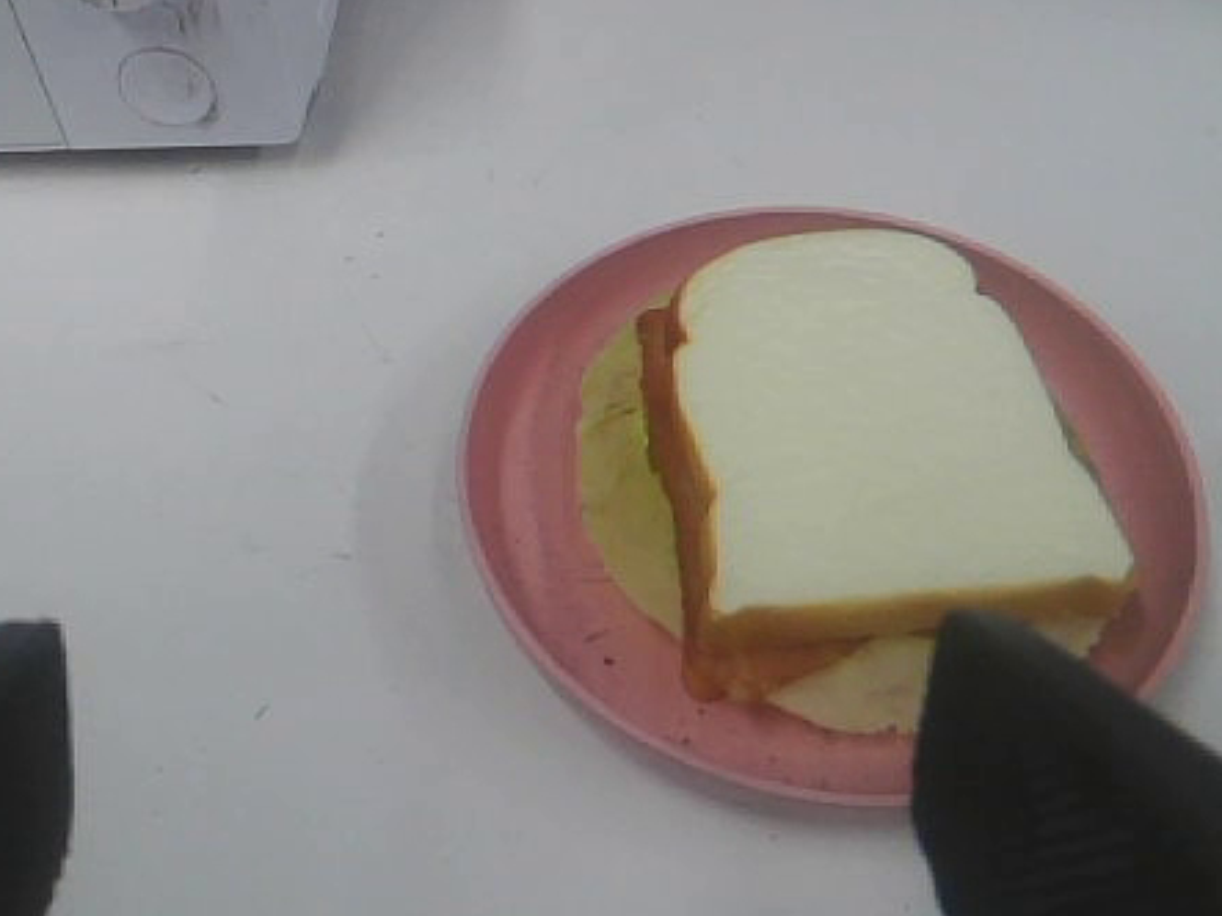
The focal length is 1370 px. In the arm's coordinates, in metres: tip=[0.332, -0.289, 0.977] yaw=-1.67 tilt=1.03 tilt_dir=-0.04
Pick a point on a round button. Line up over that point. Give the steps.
Round button: at (166, 86)
Spot straight below the gripper: below the image
Offset right in the image ≈ -0.133 m
Offset up in the image ≈ 0.344 m
Image right, in the arm's axes = (cos(yaw), sin(yaw)) = (cos(-1.67), sin(-1.67)) = (-0.099, -0.995)
Image up, in the arm's axes = (-sin(yaw), cos(yaw)) = (0.995, -0.099)
Move = offset right · image right + offset up · image up = -0.133 · (-0.099, -0.995) + 0.344 · (0.995, -0.099) = (0.355, 0.098) m
Goal = tip + move = (0.332, -0.289) + (0.355, 0.098) = (0.687, -0.191) m
Distance to move = √(0.355² + 0.098²) = 0.368 m
Lined up already (within 0.02 m)? 0.368 ≥ 0.02, so no
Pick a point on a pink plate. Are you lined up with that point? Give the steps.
Pink plate: at (588, 638)
Spot straight below the gripper: below the image
Offset right in the image ≈ 0.013 m
Offset up in the image ≈ 0.130 m
Image right, in the arm's axes = (cos(yaw), sin(yaw)) = (cos(-1.67), sin(-1.67)) = (-0.099, -0.995)
Image up, in the arm's axes = (-sin(yaw), cos(yaw)) = (0.995, -0.099)
Move = offset right · image right + offset up · image up = 0.013 · (-0.099, -0.995) + 0.130 · (0.995, -0.099) = (0.128, -0.026) m
Goal = tip + move = (0.332, -0.289) + (0.128, -0.026) = (0.460, -0.315) m
Distance to move = √(0.128² + (-0.026)²) = 0.131 m
Lined up (within 0.02 m)? 0.131 ≥ 0.02, so no
